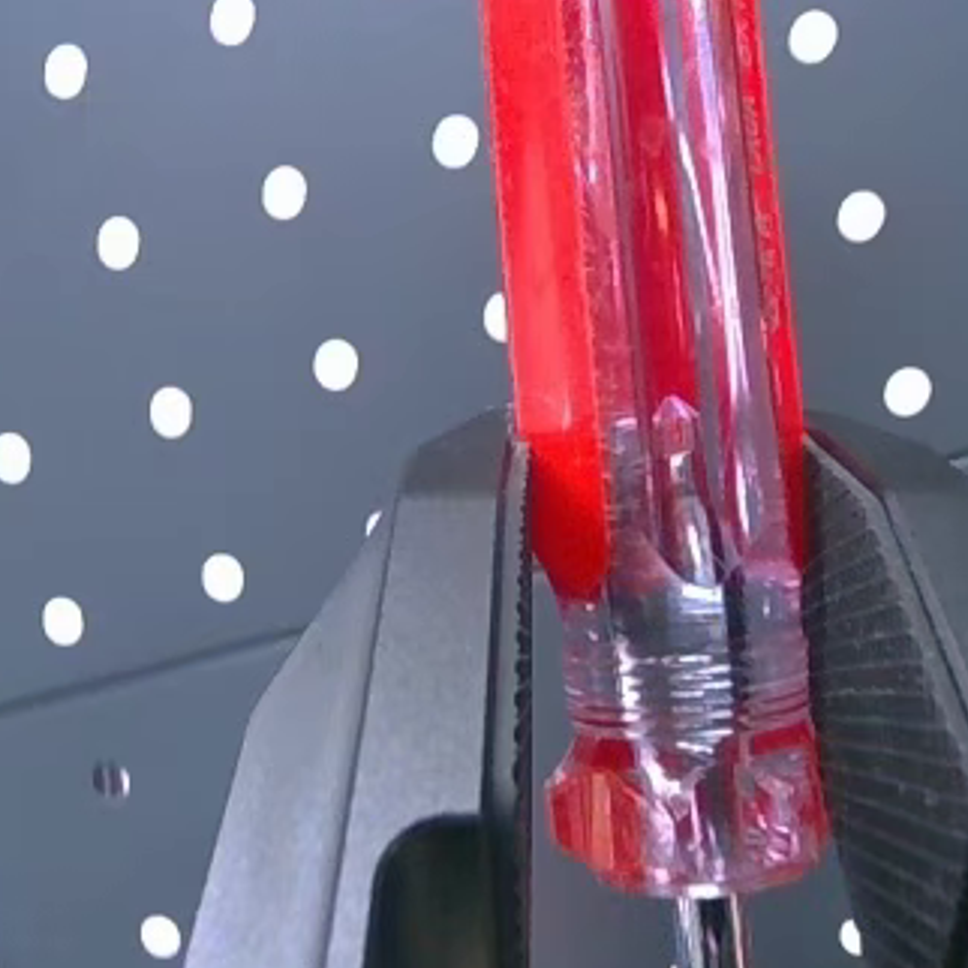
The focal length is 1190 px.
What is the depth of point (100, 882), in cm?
16.7
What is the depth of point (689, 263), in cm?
9.0
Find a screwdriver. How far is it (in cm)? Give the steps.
Pixel: (644, 287)
Edge pixels: (518, 427), (797, 404)
Apparent size = sqrt((797 - 518)^2 + (427 - 404)^2) = 280 px
True size ≈ 2.2 cm
Depth = focal length * true size / apparent size = 1190 * 2.2 / 280 = 9.3 cm
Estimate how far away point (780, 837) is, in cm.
8.7
